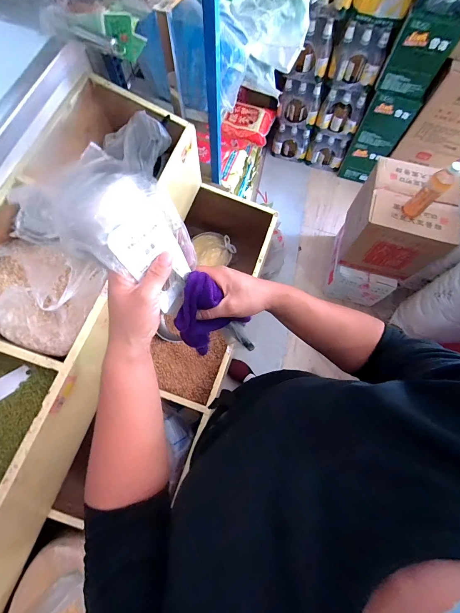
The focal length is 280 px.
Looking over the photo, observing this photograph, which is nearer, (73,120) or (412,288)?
(73,120)

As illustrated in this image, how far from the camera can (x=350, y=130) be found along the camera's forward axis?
148.2 cm

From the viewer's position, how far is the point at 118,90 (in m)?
0.725

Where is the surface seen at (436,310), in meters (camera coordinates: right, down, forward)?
(0.776, 0.014, 1.069)

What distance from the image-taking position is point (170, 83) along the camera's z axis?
71.6 centimetres

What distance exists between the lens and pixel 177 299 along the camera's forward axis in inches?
14.34

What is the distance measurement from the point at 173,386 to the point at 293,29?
3.562 feet

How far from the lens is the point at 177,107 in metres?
0.768

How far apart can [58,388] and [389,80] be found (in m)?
1.722

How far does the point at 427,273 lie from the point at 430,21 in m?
0.950

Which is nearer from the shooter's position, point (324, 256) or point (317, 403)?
point (317, 403)

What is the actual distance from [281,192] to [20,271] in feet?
4.918

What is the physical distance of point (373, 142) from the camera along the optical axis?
149.0 centimetres

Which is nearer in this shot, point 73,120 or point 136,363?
point 136,363

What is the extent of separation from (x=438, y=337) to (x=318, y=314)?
1065mm

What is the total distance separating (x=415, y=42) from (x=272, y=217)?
966 mm

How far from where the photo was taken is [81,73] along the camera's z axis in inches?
27.95

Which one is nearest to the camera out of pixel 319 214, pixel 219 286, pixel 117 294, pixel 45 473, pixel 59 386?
pixel 117 294

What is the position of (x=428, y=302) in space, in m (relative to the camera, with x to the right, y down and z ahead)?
(0.773, -0.018, 1.107)

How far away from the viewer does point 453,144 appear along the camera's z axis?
1.315m

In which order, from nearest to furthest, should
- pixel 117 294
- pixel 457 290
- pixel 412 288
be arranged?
1. pixel 117 294
2. pixel 457 290
3. pixel 412 288

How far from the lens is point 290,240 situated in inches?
59.17

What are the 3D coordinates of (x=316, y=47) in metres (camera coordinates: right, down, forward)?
(0.384, -1.152, 1.228)
